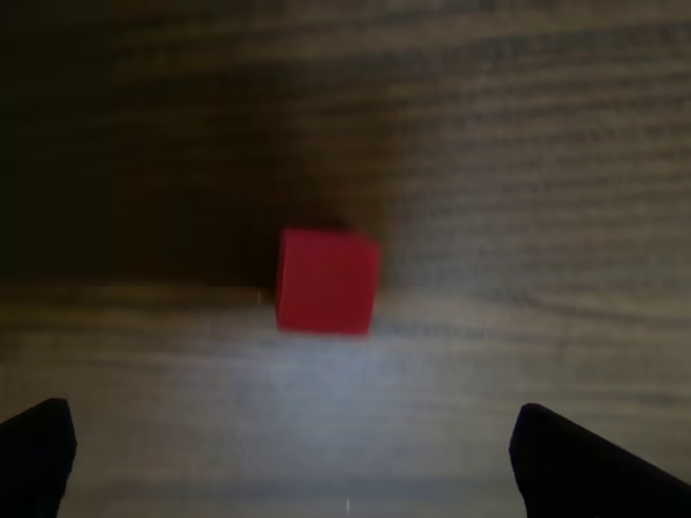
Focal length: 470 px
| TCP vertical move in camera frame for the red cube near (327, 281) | up |
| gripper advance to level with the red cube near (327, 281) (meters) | 0.04 |
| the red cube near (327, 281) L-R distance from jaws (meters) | 0.01 right |
